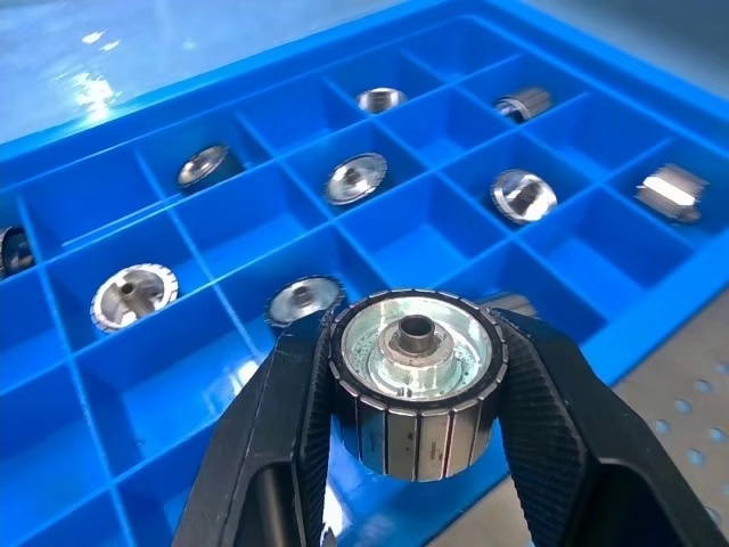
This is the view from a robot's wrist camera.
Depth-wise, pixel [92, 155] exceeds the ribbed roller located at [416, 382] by 132 mm.
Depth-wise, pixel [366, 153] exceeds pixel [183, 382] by 43 mm.
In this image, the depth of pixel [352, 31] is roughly 252 mm.
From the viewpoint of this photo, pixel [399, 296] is 98 mm away.
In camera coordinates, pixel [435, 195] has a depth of 220 mm.
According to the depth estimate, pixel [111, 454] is 142 mm from the camera.
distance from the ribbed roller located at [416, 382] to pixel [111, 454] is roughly 115 mm
